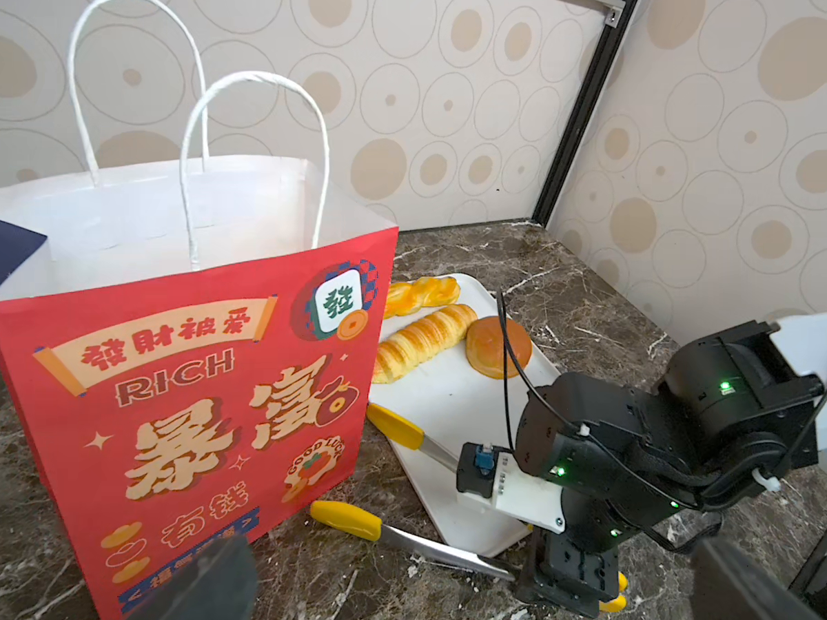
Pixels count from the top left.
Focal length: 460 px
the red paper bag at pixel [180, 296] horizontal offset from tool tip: Left: 13.8 centimeters
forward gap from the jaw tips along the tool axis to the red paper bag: 13.3 centimeters
